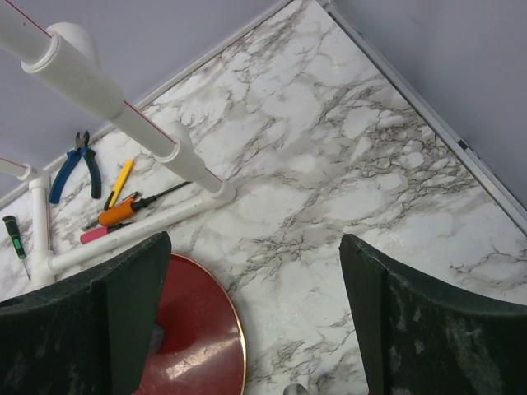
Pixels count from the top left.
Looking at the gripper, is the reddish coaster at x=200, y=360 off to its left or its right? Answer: I'm going with left.
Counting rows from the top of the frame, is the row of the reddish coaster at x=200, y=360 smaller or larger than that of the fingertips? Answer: The row number is larger for the reddish coaster at x=200, y=360.
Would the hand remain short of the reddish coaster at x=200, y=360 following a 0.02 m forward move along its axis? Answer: yep
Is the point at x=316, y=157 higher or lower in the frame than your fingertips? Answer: The point at x=316, y=157 is higher in the frame.
